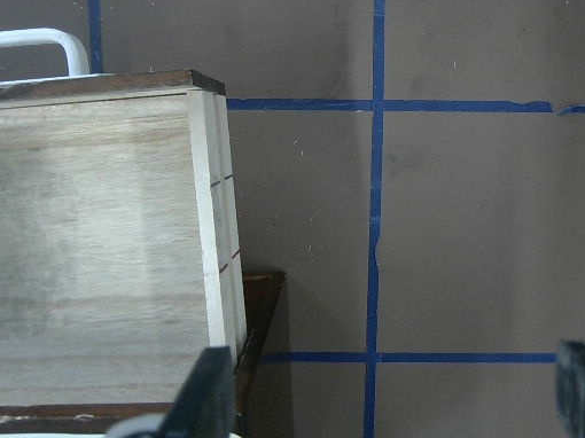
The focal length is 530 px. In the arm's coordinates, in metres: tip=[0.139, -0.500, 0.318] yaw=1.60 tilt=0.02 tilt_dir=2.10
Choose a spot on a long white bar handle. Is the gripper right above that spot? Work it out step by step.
Long white bar handle: at (23, 37)
Where the gripper would land: (361, 194)
Error right in the picture ≈ -0.202 m
Error up in the picture ≈ 0.122 m
Picture right, in the arm's axes = (cos(yaw), sin(yaw)) = (cos(1.60), sin(1.60)) = (-0.029, 1.000)
Picture up, in the arm's axes = (-sin(yaw), cos(yaw)) = (-1.000, -0.029)
Move = error right × picture right + error up × picture up = -0.202 × (-0.029, 1.000) + 0.122 × (-1.000, -0.029) = (-0.116, -0.206) m
Target = tip + move = (0.139, -0.500) + (-0.116, -0.206) = (0.023, -0.706) m
Distance to move = √((-0.116)² + (-0.206)²) = 0.236 m
Lined up (within 0.02 m)? 0.236 ≥ 0.02, so no
